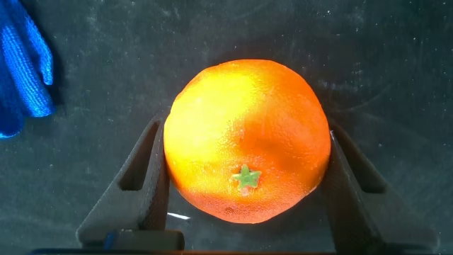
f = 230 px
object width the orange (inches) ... 2.6
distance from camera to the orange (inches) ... 3.1
